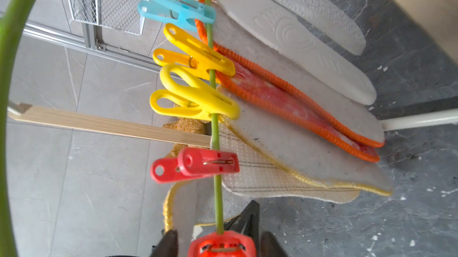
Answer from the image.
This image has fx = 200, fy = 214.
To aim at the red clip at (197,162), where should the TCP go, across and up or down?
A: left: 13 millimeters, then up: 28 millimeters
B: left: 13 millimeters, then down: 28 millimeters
A: left: 13 millimeters, then up: 28 millimeters
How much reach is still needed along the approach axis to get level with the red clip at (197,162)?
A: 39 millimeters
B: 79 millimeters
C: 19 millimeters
C: 19 millimeters
